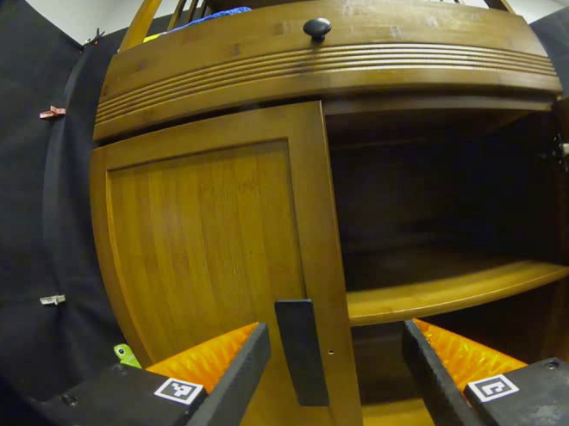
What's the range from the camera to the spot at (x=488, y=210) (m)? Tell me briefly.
The spot at (x=488, y=210) lies at roughly 0.406m from the camera.
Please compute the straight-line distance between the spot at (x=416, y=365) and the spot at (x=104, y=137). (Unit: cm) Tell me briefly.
The actual distance between the spot at (x=416, y=365) and the spot at (x=104, y=137) is close to 38.1cm.
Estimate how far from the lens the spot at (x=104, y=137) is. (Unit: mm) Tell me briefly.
The estimated depth of the spot at (x=104, y=137) from the camera is 275mm.
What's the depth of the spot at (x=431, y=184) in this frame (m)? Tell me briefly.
In camera coordinates, the spot at (x=431, y=184) has a depth of 0.546m.
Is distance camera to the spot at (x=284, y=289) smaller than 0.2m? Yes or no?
No.
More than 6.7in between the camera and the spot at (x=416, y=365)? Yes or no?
No.
